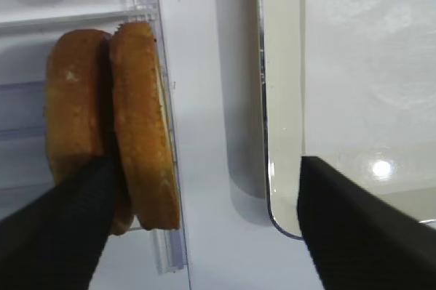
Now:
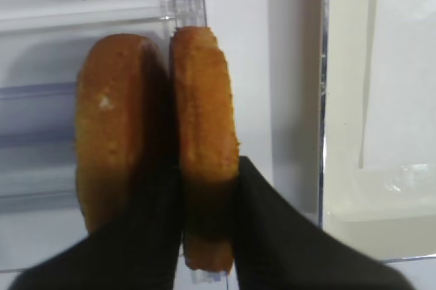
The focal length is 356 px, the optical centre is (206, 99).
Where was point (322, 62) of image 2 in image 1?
[260, 56]
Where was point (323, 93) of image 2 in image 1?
[263, 82]
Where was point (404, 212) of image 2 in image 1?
hidden
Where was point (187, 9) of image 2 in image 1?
[146, 14]
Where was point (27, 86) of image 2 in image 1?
[1, 85]
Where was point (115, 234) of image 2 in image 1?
on the gripper
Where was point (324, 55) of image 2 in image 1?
[262, 50]
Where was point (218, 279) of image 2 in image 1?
[181, 267]
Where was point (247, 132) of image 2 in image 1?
[203, 123]
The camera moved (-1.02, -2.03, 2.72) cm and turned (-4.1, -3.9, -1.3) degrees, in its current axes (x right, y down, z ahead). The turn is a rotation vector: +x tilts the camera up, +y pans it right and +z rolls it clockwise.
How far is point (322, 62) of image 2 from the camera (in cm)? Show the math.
Match in image 1: (260, 56)
Lens distortion: small
Corrected for the turn = (260, 56) rotated by (4.1, 3.9, 1.3) degrees = (287, 31)
Parallax in x = 287 - 322 = -35 px
Pixels from centre = 287 - 206 = 81 px
Depth = (focal length * move right - pixels from centre * move ahead) / parallax = (356 * (-1.02) - 81 * 2.72) / (-35) = (-363.12 - 220.32) / (-35) = -583.44 / (-35) = 16.7 cm
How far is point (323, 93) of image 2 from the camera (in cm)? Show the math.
Match in image 1: (263, 82)
Lens distortion: small
Corrected for the turn = (263, 82) rotated by (4.1, 3.9, 1.3) degrees = (289, 58)
Parallax in y = 58 - 93 = -35 px
Pixels from centre = 58 - 99 = -41 px
Depth = (focal length * move down - pixels from centre * move ahead) / parallax = (356 * (-2.03) - (-41) * 2.72) / (-35) = (-722.68 - (-111.52)) / (-35) = -611.16 / (-35) = 17.5 cm
